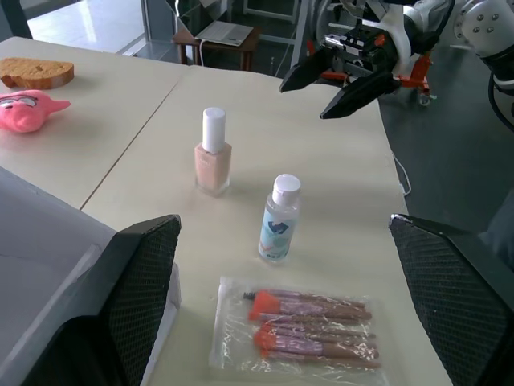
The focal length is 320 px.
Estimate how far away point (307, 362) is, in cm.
26.1
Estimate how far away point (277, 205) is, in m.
0.285
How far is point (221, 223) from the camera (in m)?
0.362
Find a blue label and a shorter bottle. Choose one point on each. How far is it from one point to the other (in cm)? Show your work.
Blue label: at (276, 234), depth: about 30.2 cm
Shorter bottle: at (279, 218), depth: about 28.8 cm
Difference in the image plane: about 1.6 cm
Depth difference = 30.2 - 28.8 = 1.4 cm
Straight-line distance = sqrt(difference in the image plane^2 + depth difference^2) = sqrt(1.6^2 + 1.4^2) = 2.1 cm
